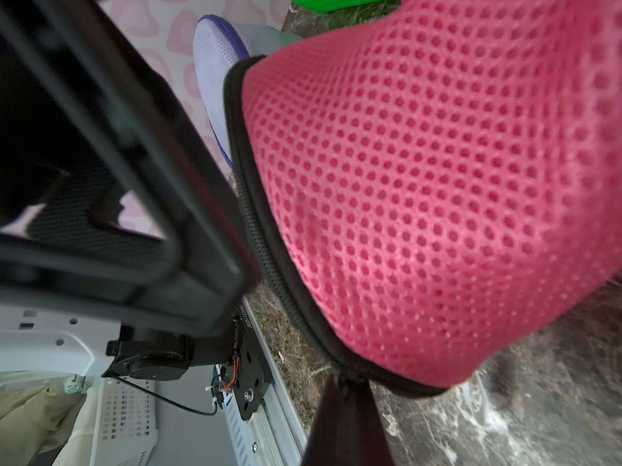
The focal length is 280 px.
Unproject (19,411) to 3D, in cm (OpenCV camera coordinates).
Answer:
(-100.6, 58.0, 110.9)

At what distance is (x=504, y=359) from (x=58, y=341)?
357mm

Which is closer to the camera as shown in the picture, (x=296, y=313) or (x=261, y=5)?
(x=296, y=313)

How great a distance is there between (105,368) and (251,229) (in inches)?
11.96

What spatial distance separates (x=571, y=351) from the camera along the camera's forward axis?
0.132m

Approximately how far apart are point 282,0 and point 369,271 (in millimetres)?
615

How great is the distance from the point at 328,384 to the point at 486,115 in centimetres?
8.1

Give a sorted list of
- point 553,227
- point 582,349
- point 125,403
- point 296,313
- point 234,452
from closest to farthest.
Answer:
point 553,227
point 296,313
point 582,349
point 234,452
point 125,403

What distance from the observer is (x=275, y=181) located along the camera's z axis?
0.076 meters

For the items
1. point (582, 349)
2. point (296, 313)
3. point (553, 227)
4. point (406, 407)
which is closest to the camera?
point (553, 227)

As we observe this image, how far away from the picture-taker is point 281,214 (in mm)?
76

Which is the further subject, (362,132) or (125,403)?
(125,403)

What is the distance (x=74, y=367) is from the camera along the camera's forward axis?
27.5 cm

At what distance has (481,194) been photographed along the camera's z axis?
5.8 cm

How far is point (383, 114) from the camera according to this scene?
0.068 metres

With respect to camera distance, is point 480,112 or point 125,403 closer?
point 480,112

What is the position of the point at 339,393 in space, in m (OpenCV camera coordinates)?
(0.009, 0.043, 0.081)

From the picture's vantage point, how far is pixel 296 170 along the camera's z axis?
74mm

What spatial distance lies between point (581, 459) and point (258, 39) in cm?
41.0

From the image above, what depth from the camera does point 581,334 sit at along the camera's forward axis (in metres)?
0.130

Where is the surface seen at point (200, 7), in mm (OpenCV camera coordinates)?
(-183, -358, 499)

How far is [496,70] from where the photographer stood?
58 millimetres

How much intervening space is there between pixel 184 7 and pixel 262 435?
0.606 metres
